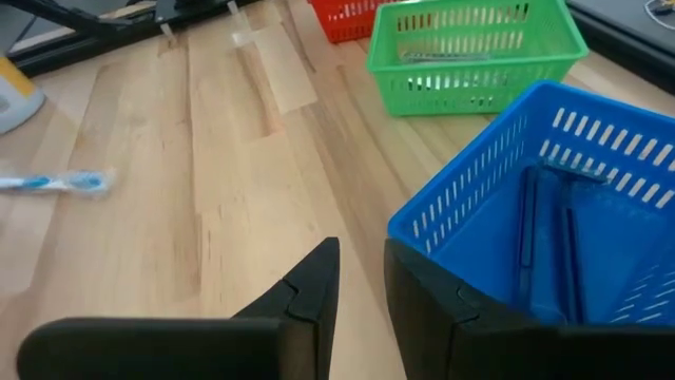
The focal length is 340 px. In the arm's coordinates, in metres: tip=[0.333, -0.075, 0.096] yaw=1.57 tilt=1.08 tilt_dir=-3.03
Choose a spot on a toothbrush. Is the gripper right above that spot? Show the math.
Toothbrush: at (58, 182)
Going straight down, the gripper lands at: (392, 349)
Error right in the picture ≈ -0.304 m
Error up in the picture ≈ 0.162 m
Picture right, in the arm's axes = (cos(yaw), sin(yaw)) = (cos(1.57), sin(1.57)) = (0.001, 1.000)
Picture up, in the arm's axes = (-sin(yaw), cos(yaw)) = (-1.000, 0.001)
Move = error right * picture right + error up * picture up = -0.304 * (0.001, 1.000) + 0.162 * (-1.000, 0.001) = (-0.162, -0.304) m
Target = tip + move = (0.333, -0.075) + (-0.162, -0.304) = (0.171, -0.379) m
Distance to move = sqrt((-0.162)^2 + (-0.304)^2) = 0.344 m
Lined up (within 0.02 m)? 0.344 >= 0.02, so no
